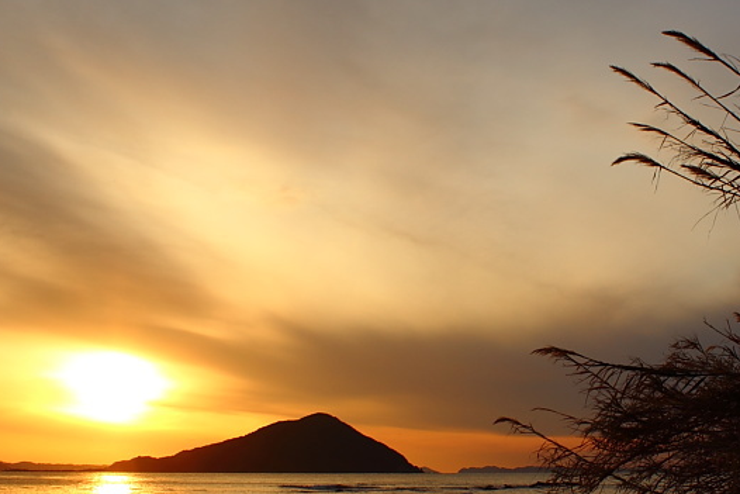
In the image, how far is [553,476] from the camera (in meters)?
5.77

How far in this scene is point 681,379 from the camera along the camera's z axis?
5206 mm

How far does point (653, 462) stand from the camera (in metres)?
5.19

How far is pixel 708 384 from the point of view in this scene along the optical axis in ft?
16.4

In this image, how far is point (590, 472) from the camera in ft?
18.0

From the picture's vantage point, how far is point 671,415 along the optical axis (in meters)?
5.08

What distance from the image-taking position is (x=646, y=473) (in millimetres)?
5183

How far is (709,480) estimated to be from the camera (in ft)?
15.9
